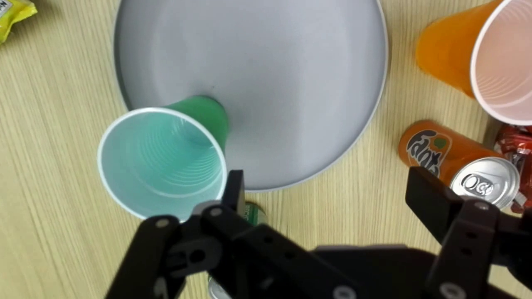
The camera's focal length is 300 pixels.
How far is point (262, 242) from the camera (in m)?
0.090
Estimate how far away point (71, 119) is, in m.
0.330
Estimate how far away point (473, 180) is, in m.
0.239
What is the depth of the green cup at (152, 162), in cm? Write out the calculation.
Real span ~ 10.3 cm
Edge pixels: (98, 161), (223, 165)
Apparent span = sqrt((223 - 98)**2 + (165 - 161)**2) = 125 px
Distance = focal length * real span / apparent span = 300 * 10.3 / 125 = 24.7 cm
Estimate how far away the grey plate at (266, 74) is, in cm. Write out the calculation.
Real span ~ 26.7 cm
Edge pixels: (122, 95), (380, 95)
Apparent span = 380 - 122 = 258 px
Distance = focal length * real span / apparent span = 300 * 26.7 / 258 = 31.0 cm
